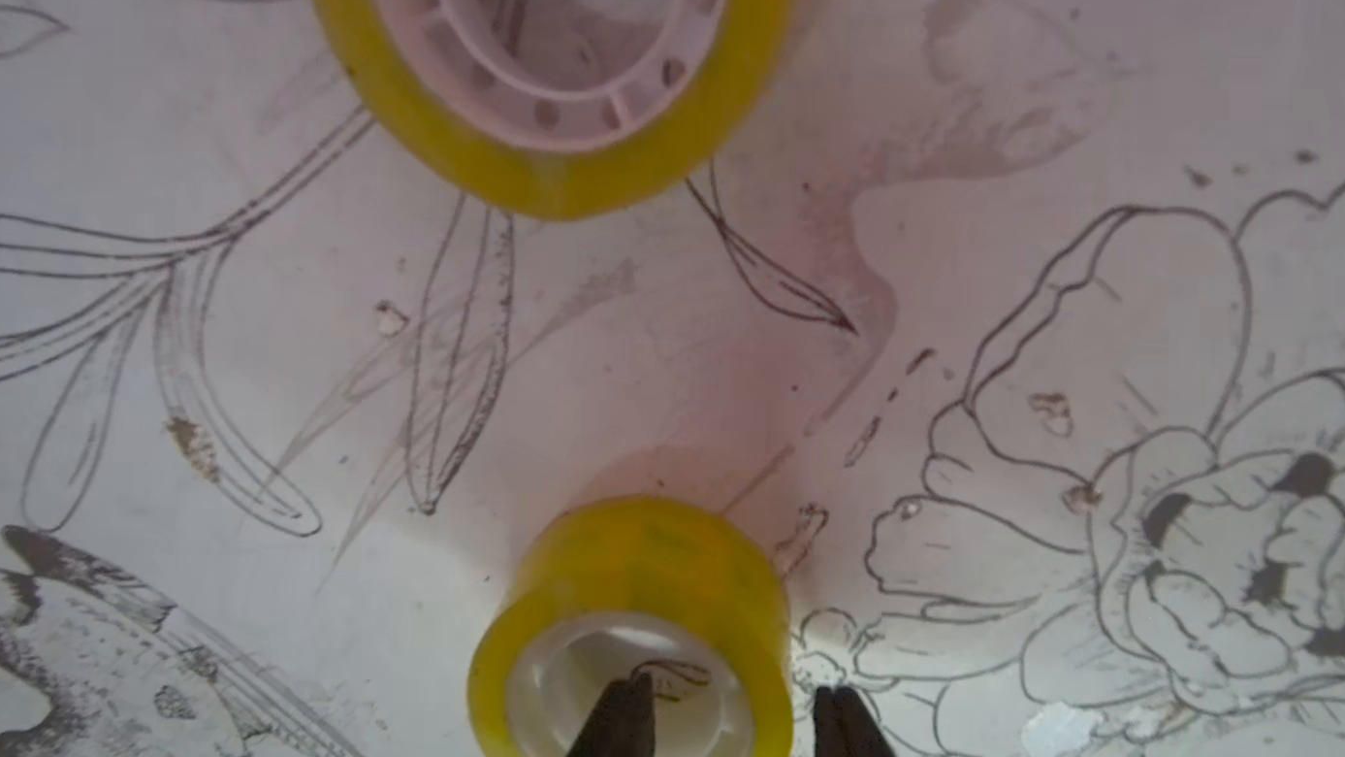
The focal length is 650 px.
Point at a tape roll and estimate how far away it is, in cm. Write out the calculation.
Pixel: (645, 589)
Opposite edges: (497, 619), (792, 712)
Apparent size = sqrt((792 - 497)^2 + (712 - 619)^2) = 309 px
Physical size: about 4.2 cm
Distance = focal length * physical size / apparent size = 650 * 4.2 / 309 = 8.8 cm
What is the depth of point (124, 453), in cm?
10.3
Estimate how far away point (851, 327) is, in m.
0.088
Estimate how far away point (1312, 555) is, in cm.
9.4
